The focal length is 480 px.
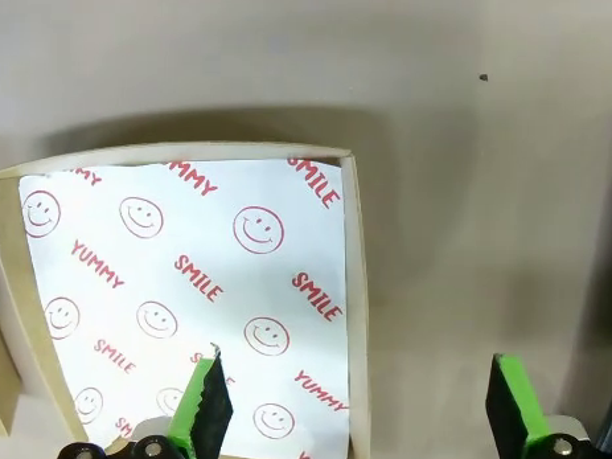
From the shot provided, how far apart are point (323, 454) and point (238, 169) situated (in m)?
0.127

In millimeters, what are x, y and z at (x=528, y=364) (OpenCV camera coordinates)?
(84, 52, 165)

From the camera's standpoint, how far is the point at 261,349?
0.594 feet

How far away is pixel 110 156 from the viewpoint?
0.490ft

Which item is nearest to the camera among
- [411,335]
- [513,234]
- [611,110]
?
[611,110]

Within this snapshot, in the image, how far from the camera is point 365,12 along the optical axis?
0.131 metres

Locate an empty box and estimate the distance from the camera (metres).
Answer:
(191,266), 0.172 metres

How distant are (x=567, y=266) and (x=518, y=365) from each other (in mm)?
51

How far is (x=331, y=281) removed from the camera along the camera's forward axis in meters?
0.163

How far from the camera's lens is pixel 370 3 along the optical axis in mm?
130

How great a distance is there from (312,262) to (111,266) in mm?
81

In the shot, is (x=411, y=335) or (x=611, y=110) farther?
(x=411, y=335)

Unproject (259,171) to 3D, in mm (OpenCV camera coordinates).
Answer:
(-15, -18, 151)

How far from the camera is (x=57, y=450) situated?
0.247m

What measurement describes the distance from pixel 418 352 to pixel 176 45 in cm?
13.7

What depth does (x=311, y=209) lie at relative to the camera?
0.503ft

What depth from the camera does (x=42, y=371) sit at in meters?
0.175

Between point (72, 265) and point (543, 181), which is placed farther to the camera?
point (72, 265)
